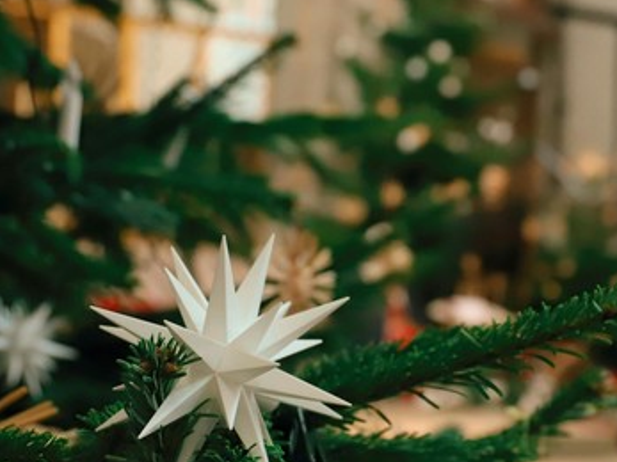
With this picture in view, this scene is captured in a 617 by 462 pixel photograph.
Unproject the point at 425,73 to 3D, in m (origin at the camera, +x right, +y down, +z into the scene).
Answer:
(0.94, -1.26, 9.48)

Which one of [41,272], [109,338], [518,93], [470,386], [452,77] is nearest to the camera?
[470,386]

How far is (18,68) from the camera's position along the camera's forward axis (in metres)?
1.33

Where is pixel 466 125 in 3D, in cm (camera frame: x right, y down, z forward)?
(126, -84, 942)

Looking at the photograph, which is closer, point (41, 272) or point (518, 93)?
point (41, 272)

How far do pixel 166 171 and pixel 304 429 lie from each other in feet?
2.07

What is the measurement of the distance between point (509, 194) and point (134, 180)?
9675 millimetres

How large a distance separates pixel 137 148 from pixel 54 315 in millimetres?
285

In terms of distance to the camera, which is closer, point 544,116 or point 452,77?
point 452,77

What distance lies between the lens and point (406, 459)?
2.68 feet

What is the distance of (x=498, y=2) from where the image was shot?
12.0 m

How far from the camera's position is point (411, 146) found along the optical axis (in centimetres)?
915

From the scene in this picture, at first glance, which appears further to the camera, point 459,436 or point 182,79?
point 182,79

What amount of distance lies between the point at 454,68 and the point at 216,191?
8.44 m

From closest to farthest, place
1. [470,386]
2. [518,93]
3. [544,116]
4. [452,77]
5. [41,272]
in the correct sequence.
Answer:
[470,386]
[41,272]
[452,77]
[518,93]
[544,116]

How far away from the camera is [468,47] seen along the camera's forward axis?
9594mm

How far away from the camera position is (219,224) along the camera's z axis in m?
1.49

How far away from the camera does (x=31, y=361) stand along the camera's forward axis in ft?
4.42

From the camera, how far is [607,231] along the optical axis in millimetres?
9719

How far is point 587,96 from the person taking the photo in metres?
18.1

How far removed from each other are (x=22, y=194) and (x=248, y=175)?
0.94ft

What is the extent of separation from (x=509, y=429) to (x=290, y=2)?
34.7 feet

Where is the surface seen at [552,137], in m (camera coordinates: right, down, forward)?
(3.78, -1.46, 18.21)
